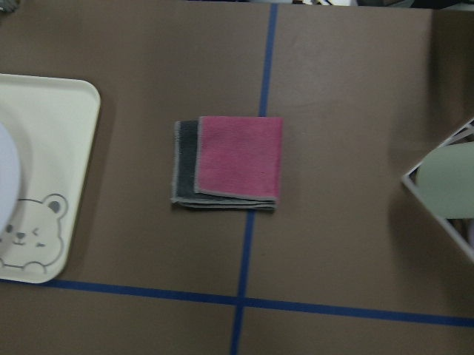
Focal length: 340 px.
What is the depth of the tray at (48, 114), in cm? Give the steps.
Physical size ≈ 26.6 cm
Opposite edges: (49, 78), (49, 279)
Apparent size = 279 - 78 = 201 px
Distance = focal length · physical size / apparent size = 340 · 26.6 / 201 = 45.0 cm
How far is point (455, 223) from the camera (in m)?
0.408
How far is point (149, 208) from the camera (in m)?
0.434
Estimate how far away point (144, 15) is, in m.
0.483
